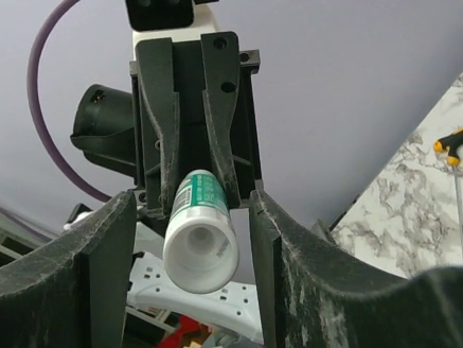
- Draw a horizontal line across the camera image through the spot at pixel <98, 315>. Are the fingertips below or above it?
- Above
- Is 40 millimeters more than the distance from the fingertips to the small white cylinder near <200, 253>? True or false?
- True
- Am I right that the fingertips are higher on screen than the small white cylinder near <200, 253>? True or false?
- True
